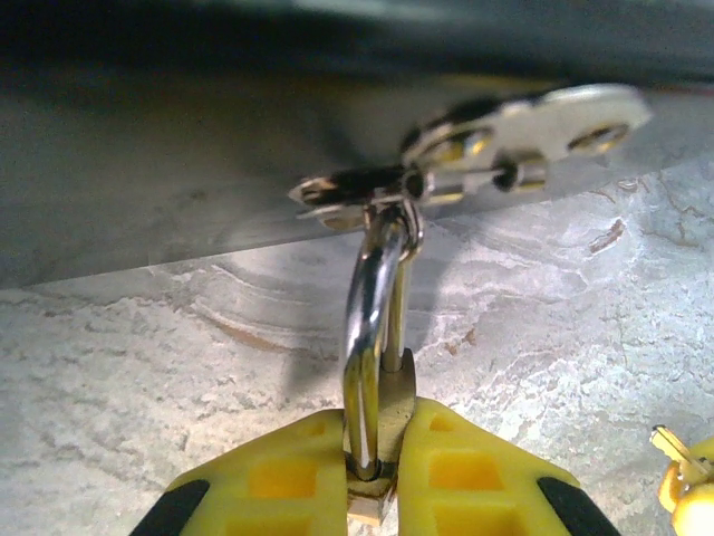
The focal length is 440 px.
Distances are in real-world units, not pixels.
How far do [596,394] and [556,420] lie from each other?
0.023m

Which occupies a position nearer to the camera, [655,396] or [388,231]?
[388,231]

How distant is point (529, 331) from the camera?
143 millimetres

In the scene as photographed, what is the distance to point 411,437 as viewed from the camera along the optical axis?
7.5 cm

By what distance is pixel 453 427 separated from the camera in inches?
3.10

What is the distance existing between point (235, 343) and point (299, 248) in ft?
0.089

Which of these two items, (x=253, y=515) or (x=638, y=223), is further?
(x=638, y=223)

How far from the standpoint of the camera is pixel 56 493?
79 mm

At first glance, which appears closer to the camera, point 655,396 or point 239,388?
point 239,388

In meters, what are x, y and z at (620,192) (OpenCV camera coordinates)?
(0.109, -0.031, 0.177)

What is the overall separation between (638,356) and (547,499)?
14.1 cm

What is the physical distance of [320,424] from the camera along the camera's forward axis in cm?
8.1

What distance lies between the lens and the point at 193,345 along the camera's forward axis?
0.093 metres

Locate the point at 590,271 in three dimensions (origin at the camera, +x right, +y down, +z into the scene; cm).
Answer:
(8.8, 0.1, 16.2)

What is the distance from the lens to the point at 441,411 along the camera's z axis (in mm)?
85

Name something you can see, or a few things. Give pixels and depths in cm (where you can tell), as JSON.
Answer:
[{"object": "padlock", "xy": [396, 393], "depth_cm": 8.3}, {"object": "silver shackle", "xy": [363, 318], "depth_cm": 6.7}, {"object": "small metal hasp", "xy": [508, 139]}]

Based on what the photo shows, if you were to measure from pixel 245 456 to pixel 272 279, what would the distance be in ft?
0.143

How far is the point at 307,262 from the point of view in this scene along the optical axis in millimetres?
108
